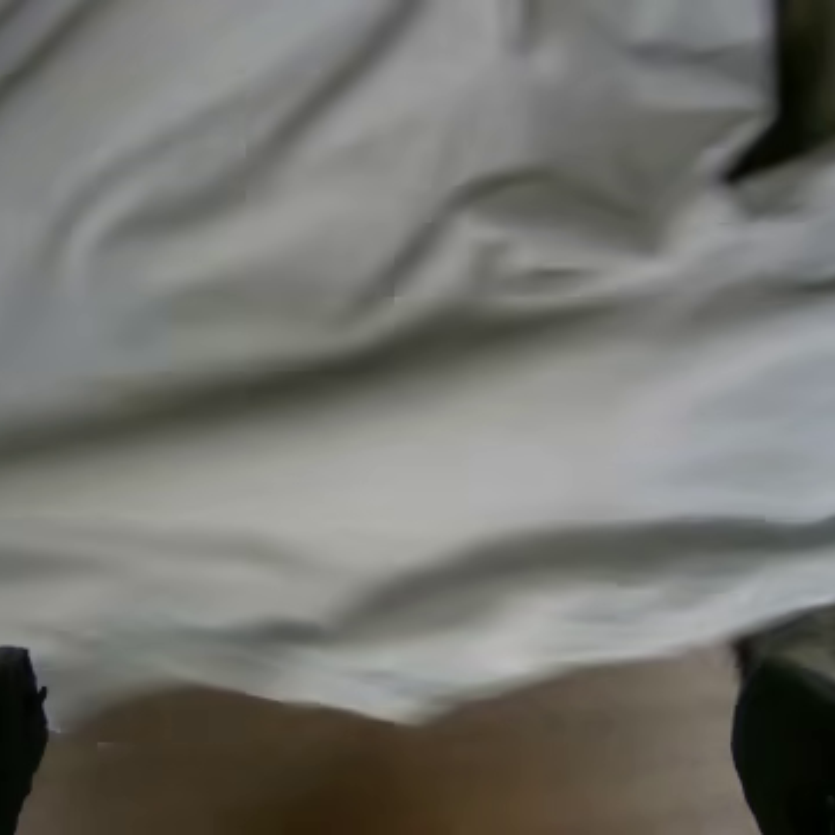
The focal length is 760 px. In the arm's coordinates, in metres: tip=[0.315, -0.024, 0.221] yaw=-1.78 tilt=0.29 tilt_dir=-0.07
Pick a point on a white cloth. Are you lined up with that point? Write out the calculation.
White cloth: at (351, 395)
Where the gripper would land: (412, 421)
Gap right in the image ≈ -0.027 m
Gap up in the image ≈ 0.011 m
Image right, in the arm's axes = (cos(yaw), sin(yaw)) = (cos(-1.78), sin(-1.78)) = (-0.208, -0.978)
Image up, in the arm's axes = (-sin(yaw), cos(yaw)) = (0.978, -0.208)
Move = gap right × image right + gap up × image up = -0.027 × (-0.208, -0.978) + 0.011 × (0.978, -0.208) = (0.016, 0.024) m
Target = tip + move = (0.315, -0.024) + (0.016, 0.024) = (0.331, 0.000) m
Distance to move = √(0.016² + 0.024²) = 0.029 m
Lined up (within 0.02 m)? 0.029 ≥ 0.02, so no
